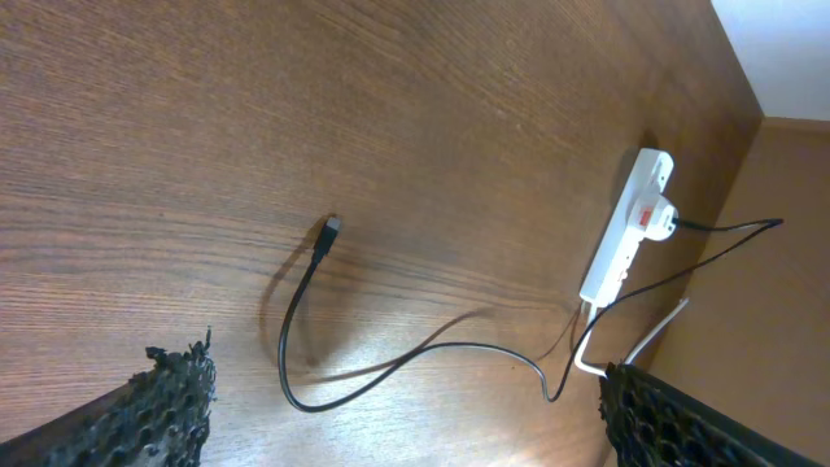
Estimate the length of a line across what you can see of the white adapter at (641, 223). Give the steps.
Real span ≈ 19.9 cm
Edge pixels: (609, 302), (670, 157)
Span in the image = √((670 − 609)² + (302 − 157)²) = 157 px
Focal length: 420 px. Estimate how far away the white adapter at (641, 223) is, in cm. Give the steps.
Distance = focal length × real span ÷ span in the image = 420 × 19.9 ÷ 157 = 53.2 cm
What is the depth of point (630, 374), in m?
0.09
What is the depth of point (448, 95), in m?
0.31
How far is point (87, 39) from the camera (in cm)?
18.4
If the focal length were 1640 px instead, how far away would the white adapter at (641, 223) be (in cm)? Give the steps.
Distance = focal length × real span ÷ span in the image = 1640 × 19.9 ÷ 157 = 207.9 cm
